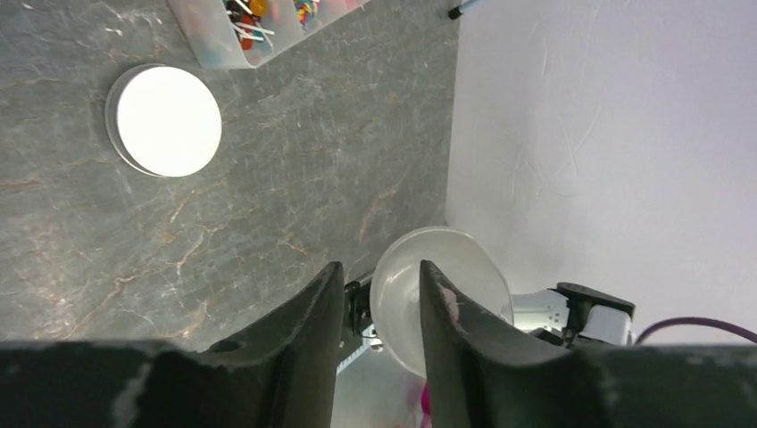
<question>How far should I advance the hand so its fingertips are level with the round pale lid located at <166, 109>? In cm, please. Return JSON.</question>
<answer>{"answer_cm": 16.2}</answer>
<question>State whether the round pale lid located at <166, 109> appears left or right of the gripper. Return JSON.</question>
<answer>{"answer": "left"}</answer>
